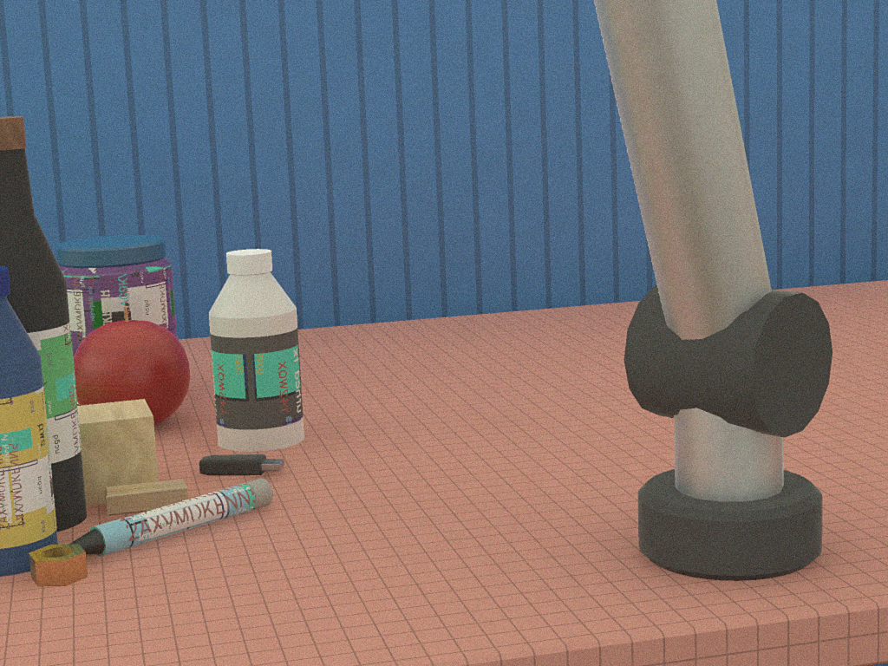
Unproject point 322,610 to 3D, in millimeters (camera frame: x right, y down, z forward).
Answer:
(-58, 131, 721)

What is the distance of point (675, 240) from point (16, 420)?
0.345 meters

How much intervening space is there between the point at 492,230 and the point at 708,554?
33.84 inches

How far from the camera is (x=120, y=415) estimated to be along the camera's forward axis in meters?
0.915

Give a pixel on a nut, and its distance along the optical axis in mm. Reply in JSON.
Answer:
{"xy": [58, 564], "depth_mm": 768}

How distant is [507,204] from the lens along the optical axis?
1.563 metres

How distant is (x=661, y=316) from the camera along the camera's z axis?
75.2 cm

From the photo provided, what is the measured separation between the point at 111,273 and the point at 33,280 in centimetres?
29.2

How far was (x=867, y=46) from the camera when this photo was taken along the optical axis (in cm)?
162.7

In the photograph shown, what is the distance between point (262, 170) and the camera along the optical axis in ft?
4.914

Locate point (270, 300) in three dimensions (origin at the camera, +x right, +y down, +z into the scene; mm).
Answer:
(-114, -21, 1008)

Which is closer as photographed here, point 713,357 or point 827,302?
point 713,357

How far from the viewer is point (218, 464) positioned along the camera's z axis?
957mm

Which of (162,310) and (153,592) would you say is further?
(162,310)

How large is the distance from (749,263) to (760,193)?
3.071 feet

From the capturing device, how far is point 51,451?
0.851 meters

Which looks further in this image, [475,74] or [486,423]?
[475,74]

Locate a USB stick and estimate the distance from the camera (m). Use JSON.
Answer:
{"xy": [238, 465], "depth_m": 0.955}

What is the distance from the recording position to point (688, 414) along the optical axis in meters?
0.750
